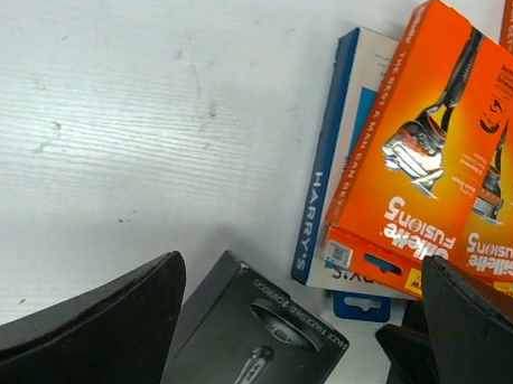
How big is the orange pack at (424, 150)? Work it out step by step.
Physical size ~ 19.4 cm
Endpoints: (371, 278), (475, 29)
Size in the image = sqrt((475 - 371)**2 + (278 - 29)**2) = 270 px
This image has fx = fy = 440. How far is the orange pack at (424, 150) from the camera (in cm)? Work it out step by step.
Distance from the camera = focal length * physical size / size in the image = 440 * 19.4 / 270 = 31.6 cm
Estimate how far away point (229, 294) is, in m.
0.265
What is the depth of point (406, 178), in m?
0.305
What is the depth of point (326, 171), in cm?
31.3
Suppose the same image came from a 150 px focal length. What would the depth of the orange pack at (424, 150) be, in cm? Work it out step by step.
Distance from the camera = focal length * physical size / size in the image = 150 * 19.4 / 270 = 10.8 cm
